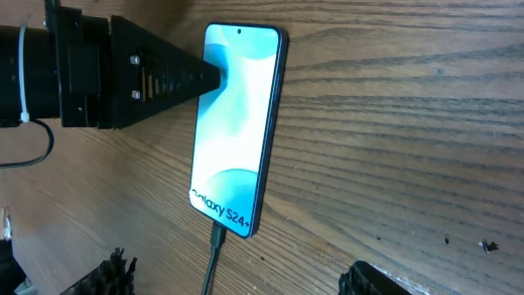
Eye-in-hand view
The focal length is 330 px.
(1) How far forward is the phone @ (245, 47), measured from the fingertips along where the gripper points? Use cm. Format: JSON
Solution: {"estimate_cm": 16.8}
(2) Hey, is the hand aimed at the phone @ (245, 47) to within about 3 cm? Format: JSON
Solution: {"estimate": false}
